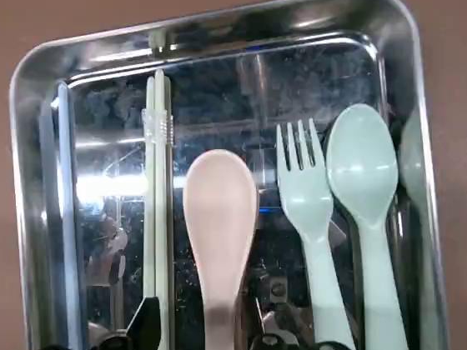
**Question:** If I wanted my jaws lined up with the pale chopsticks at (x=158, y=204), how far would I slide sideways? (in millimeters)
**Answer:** 26 mm left or so.

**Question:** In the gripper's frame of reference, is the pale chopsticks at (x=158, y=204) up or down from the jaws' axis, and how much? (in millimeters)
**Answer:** Move 48 mm up.

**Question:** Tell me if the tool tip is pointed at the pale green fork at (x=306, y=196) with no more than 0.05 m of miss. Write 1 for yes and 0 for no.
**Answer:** 0

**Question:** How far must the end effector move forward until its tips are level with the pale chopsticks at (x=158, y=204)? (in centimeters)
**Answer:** Close to 2.6 cm.

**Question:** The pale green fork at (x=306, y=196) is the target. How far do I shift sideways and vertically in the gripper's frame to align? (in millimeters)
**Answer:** Shift 50 mm right and 55 mm up.

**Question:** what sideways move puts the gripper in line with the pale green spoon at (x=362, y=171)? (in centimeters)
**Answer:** Around 7.5 cm right.

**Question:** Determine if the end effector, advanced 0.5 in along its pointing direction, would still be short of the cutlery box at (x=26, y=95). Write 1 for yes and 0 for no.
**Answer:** 1

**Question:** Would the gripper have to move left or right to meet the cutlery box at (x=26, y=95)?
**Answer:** Confirmed: left.

